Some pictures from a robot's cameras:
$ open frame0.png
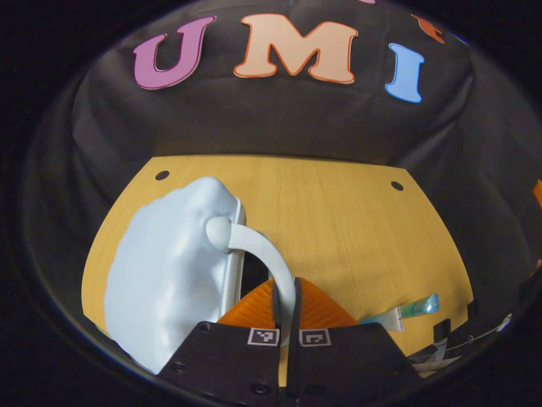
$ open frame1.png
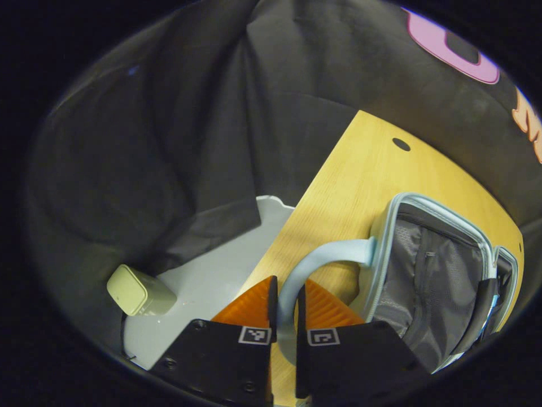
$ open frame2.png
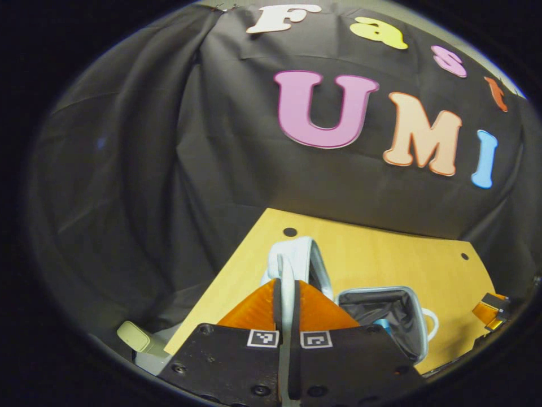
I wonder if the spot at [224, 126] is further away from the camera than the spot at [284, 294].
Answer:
Yes.
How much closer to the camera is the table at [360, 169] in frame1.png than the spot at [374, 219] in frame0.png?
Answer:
143 millimetres.
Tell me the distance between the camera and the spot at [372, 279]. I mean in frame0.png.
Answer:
Roughly 310 millimetres.
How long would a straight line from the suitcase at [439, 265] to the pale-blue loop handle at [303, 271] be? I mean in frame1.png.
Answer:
Roughly 189 millimetres.
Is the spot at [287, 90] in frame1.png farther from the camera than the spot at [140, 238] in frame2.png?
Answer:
No.
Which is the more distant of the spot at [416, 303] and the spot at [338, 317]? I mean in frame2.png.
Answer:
The spot at [416, 303].
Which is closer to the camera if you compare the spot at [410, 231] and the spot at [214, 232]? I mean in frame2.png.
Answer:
The spot at [410, 231].
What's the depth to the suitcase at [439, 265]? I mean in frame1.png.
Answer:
Roughly 141 millimetres.
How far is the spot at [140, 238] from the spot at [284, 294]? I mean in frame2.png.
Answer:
Roughly 733 millimetres.
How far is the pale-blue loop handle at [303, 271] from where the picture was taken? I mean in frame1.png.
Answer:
Roughly 129 millimetres.
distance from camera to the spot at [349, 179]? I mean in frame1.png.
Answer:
Roughly 272 millimetres.
